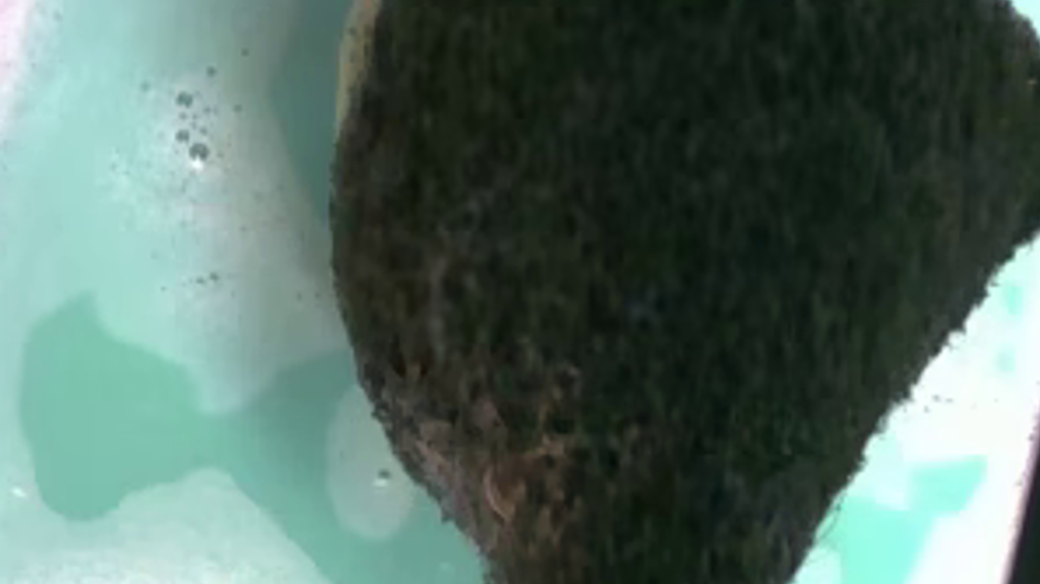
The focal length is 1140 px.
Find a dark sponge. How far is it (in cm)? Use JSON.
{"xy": [719, 134], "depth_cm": 7.2}
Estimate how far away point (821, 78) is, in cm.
7.3
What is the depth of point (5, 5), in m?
0.16
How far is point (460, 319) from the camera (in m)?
0.07
